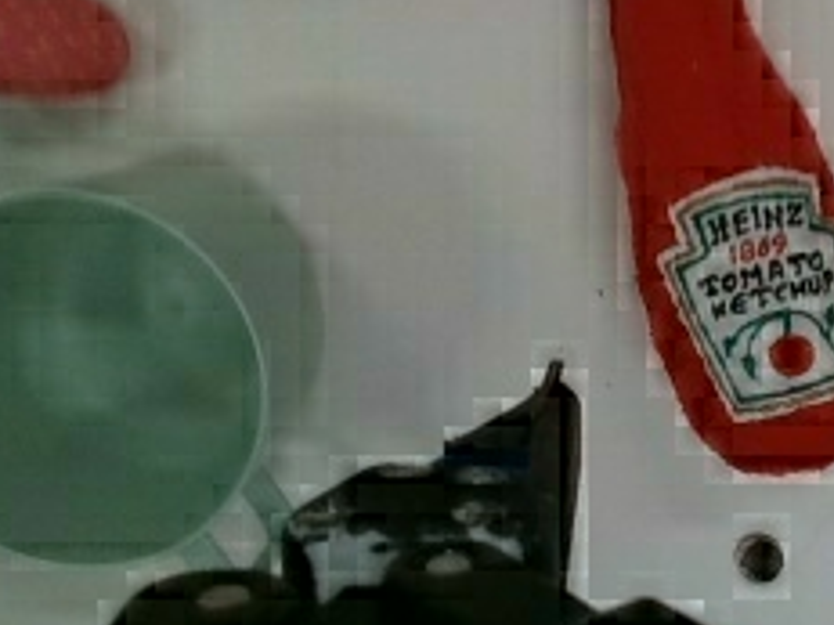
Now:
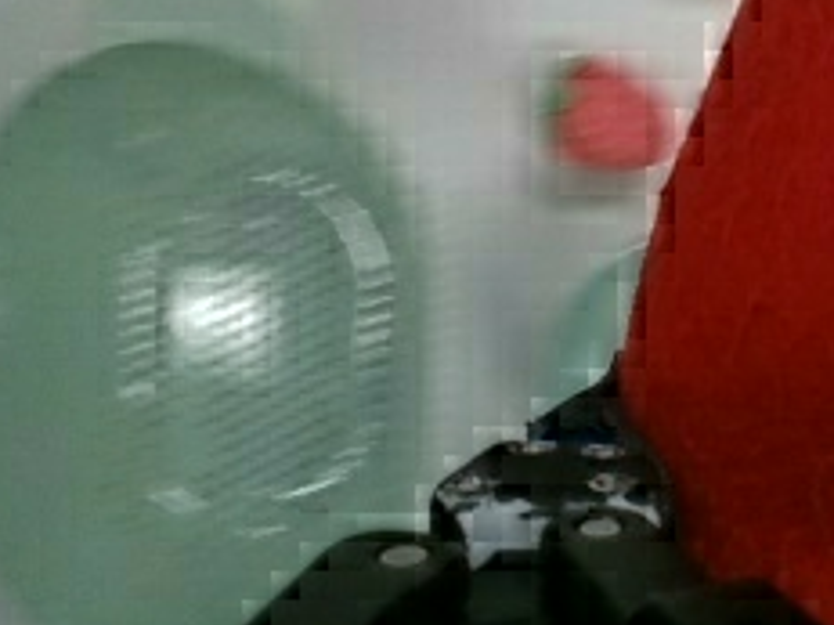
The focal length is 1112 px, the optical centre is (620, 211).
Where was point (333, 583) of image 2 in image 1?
on the gripper
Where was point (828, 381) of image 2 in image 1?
moved
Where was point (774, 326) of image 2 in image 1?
moved
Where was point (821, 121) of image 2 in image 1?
moved
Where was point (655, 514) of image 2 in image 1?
on the gripper
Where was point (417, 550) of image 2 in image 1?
on the gripper
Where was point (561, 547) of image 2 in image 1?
on the gripper
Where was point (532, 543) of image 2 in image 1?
on the gripper
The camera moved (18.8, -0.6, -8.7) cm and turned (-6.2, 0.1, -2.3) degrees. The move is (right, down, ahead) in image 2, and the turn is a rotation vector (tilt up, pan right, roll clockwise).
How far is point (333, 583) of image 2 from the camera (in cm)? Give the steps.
Match in image 1: it moves with the camera, so can't triangulate
Depth by eye ~ 9.9 cm
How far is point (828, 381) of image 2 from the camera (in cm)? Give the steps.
Match in image 1: it moved, so can't triangulate
Depth by eye ~ 12.2 cm
